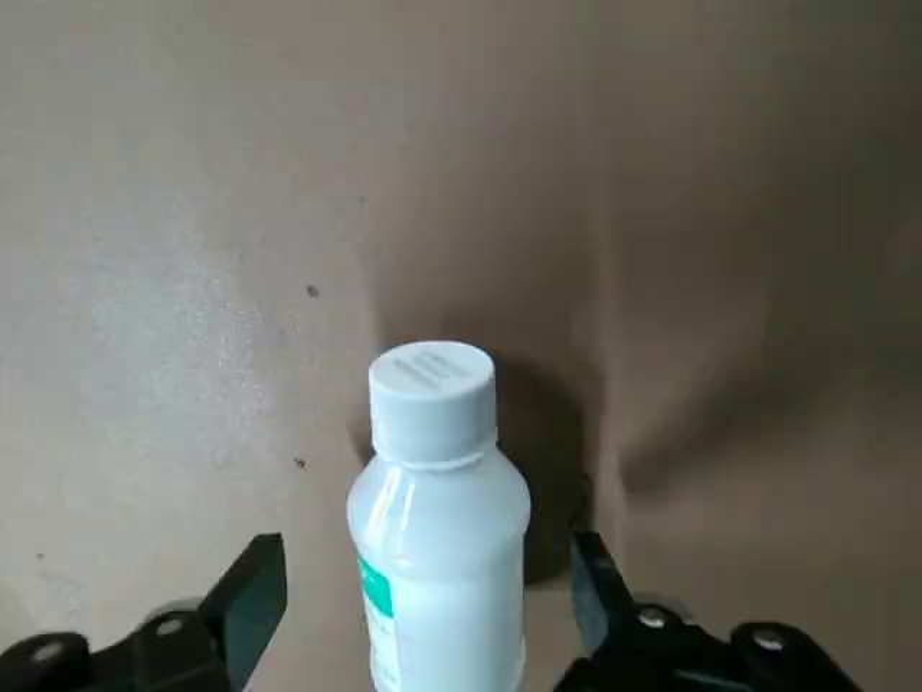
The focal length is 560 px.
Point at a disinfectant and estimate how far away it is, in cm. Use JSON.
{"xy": [435, 534], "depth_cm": 12.3}
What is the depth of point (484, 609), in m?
0.13
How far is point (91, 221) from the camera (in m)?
0.14
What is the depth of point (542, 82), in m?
0.12
